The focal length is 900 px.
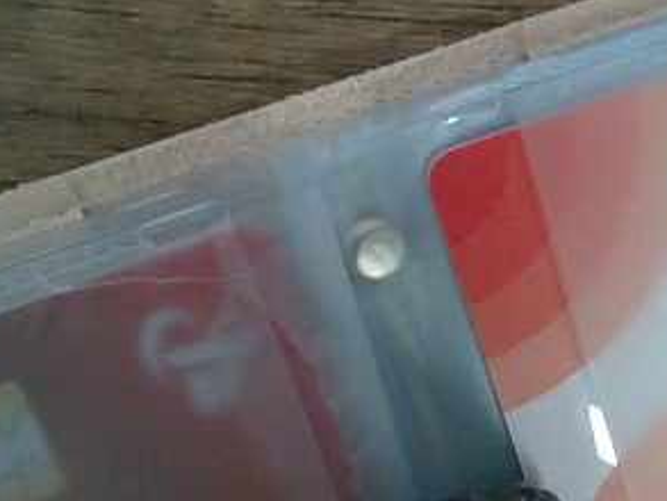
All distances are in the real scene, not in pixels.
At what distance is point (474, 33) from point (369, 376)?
3.5cm

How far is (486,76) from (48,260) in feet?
0.14

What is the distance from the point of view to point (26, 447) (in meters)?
0.08

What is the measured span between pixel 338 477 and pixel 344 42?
0.04 meters

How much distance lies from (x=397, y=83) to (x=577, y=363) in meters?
0.03

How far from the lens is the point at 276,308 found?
0.08m

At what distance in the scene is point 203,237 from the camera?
8.2 cm

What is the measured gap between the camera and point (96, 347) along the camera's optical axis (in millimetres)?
81

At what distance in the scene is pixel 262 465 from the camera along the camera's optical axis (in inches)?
3.34

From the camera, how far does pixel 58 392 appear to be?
0.266 feet

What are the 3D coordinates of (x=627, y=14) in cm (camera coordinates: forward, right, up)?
(8.6, 3.0, 2.4)

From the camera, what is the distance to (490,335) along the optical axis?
8.6 cm

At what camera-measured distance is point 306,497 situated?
0.282 ft

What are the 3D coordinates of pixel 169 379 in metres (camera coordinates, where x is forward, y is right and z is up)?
(0.082, -0.014, -0.011)

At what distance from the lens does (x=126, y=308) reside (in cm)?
8.1

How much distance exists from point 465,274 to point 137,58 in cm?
3.6

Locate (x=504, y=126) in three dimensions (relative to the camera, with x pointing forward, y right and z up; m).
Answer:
(0.082, 0.016, 0.012)
